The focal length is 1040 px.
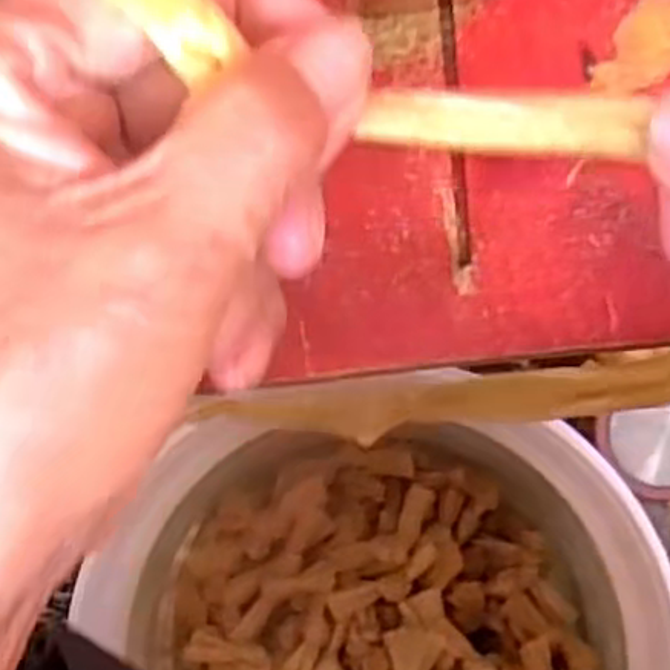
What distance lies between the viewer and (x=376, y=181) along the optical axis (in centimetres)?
26.9

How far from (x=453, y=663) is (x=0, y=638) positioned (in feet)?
1.395

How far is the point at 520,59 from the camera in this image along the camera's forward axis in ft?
0.905

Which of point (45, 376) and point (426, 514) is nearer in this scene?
point (45, 376)

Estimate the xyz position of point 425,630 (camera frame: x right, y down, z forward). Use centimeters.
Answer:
(5.0, 16.5, 56.6)

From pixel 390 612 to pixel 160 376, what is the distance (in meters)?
0.462

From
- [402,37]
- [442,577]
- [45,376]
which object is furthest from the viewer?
[442,577]

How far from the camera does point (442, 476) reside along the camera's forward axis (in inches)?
23.72

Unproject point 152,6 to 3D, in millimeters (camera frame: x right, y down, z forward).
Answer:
(-27, -49, 160)

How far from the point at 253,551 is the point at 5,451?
440 millimetres

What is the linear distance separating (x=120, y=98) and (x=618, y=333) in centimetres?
13.6

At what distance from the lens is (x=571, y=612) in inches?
22.47

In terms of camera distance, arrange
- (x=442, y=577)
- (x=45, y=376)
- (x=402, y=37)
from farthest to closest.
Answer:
(x=442, y=577)
(x=402, y=37)
(x=45, y=376)

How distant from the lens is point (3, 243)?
0.519 feet

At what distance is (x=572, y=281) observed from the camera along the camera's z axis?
0.858 feet

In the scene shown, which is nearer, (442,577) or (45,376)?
(45,376)

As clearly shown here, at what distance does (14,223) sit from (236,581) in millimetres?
452

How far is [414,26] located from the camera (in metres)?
0.277

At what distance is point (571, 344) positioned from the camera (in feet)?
0.850

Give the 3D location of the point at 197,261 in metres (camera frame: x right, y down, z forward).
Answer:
(-0.021, -0.011, 0.159)

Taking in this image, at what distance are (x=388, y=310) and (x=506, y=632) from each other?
375 millimetres

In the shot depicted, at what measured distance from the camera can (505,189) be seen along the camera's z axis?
268 millimetres
